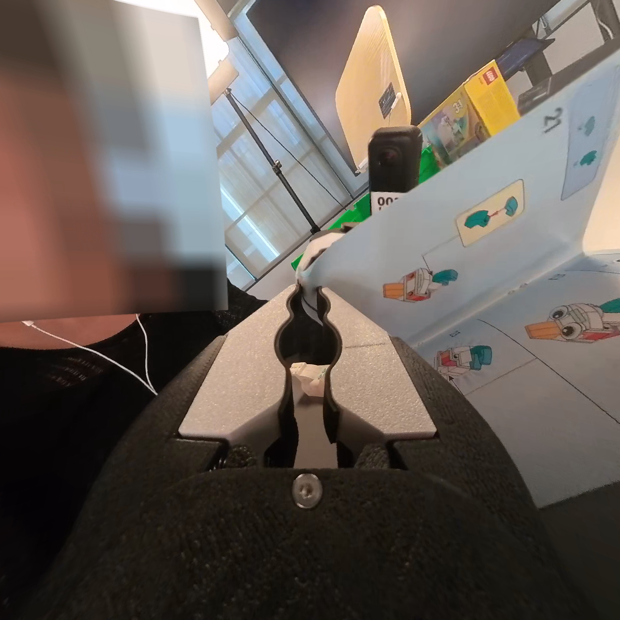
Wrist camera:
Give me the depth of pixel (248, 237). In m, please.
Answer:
roughly 3.188 m
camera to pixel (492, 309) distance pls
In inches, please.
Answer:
roughly 7.2 in
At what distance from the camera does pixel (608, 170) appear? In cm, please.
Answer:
roughly 23.2 cm
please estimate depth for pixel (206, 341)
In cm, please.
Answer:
roughly 40.3 cm
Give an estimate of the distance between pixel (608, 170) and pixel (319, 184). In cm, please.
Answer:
roughly 298.2 cm
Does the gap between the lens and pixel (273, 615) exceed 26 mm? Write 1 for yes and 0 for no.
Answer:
1
